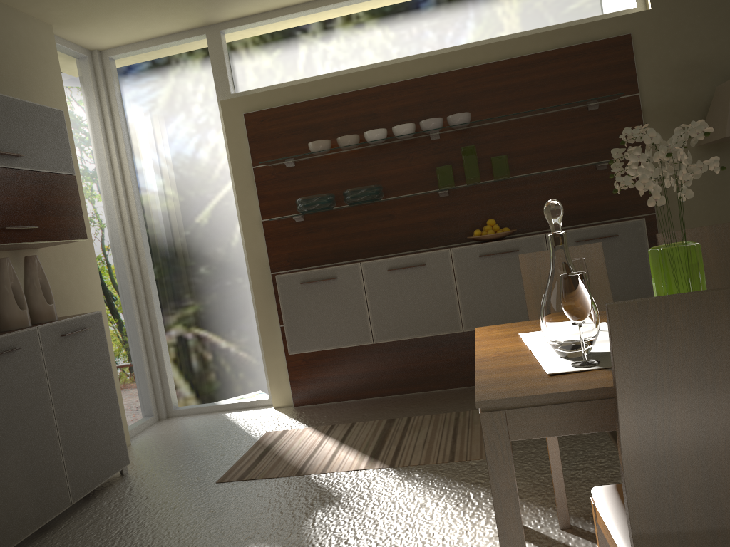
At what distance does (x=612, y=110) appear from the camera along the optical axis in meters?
4.28

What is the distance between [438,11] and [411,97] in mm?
679

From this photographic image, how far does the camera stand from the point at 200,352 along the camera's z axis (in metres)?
5.11

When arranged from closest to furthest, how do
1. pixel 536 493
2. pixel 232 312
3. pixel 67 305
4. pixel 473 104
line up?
pixel 536 493 < pixel 67 305 < pixel 473 104 < pixel 232 312

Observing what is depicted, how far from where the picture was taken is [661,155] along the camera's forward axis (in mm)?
1672

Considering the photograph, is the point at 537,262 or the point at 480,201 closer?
the point at 537,262

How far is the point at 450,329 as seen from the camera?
13.9 feet

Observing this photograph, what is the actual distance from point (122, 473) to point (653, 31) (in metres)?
4.46

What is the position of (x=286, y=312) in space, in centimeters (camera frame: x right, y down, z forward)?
(-55, 27, 443)

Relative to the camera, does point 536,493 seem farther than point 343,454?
No

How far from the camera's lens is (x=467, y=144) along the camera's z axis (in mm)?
4461

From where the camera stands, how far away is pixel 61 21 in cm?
434

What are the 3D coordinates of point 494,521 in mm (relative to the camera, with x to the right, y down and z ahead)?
(517, 991, 2528)

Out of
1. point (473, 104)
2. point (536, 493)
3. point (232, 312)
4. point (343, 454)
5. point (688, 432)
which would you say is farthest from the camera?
point (232, 312)

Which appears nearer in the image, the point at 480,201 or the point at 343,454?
the point at 343,454

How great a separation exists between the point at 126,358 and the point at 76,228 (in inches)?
57.1

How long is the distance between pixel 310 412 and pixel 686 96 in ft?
11.1

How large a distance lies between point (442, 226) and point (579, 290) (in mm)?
3002

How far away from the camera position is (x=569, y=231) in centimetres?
406

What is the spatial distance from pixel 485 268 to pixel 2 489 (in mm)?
2952

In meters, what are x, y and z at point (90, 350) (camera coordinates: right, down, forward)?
(-1.61, 0.45, 3.70)

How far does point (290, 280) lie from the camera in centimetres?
441

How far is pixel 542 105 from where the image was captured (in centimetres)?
435
